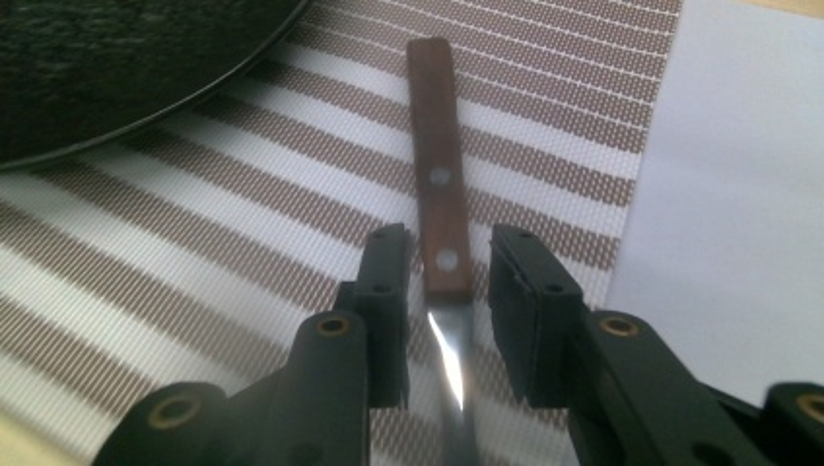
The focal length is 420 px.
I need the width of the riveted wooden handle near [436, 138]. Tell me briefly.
Maybe 1.4 centimeters.
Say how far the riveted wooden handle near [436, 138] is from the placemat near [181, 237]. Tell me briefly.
Best guess: 8.4 centimeters.
